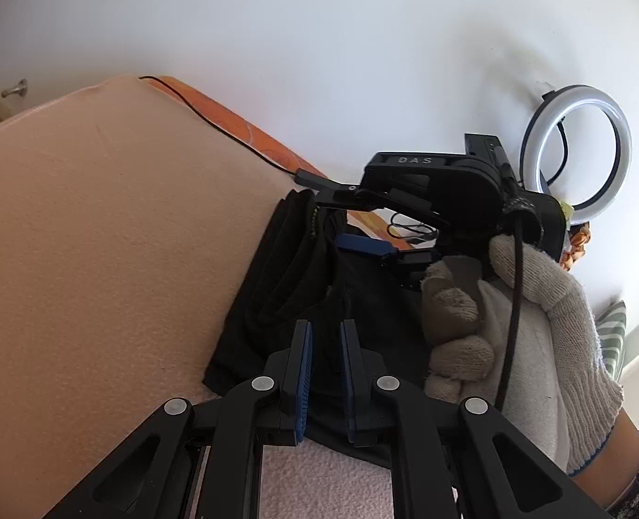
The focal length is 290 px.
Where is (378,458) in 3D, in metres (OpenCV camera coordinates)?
(0.036, 0.127, 0.147)

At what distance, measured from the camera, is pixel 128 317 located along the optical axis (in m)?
0.12

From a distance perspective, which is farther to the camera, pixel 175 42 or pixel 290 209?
pixel 175 42

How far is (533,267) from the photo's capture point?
0.352 feet

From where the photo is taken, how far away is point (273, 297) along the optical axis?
0.18m

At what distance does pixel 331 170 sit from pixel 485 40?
330 millimetres

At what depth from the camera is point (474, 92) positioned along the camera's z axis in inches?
12.95

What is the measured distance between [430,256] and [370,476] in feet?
0.54

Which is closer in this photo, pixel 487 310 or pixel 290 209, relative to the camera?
pixel 487 310

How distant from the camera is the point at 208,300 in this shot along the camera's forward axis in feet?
0.53

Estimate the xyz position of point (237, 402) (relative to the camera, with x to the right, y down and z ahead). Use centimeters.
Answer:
(-2.3, 3.9, 6.9)

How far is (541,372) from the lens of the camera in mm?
87

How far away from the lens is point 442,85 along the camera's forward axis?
13.06 inches

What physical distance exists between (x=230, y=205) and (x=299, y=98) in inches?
9.24

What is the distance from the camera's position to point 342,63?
0.33m

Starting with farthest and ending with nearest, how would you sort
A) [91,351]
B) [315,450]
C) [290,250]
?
1. [290,250]
2. [315,450]
3. [91,351]

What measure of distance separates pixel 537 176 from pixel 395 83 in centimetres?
25.2

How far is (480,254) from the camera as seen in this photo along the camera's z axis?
0.14 meters

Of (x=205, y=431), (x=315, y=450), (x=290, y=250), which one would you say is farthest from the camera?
(x=290, y=250)

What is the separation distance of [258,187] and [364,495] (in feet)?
0.91

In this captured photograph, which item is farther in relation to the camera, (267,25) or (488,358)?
(267,25)

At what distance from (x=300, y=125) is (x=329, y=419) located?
38.4 cm

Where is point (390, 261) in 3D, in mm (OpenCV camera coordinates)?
(60, 2, 235)
